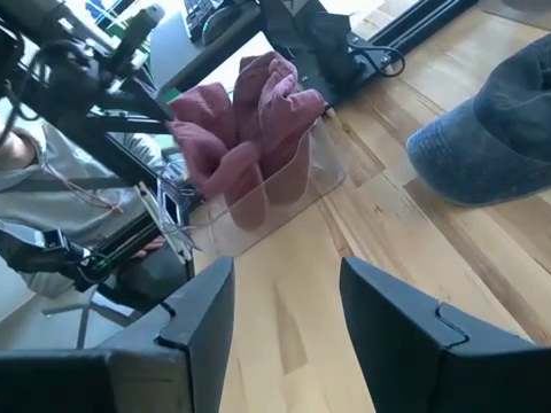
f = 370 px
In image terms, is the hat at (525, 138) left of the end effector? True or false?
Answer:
false
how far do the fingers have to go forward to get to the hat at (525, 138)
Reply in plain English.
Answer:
The gripper's remaining advance to be level with the hat at (525, 138) is 238 mm.
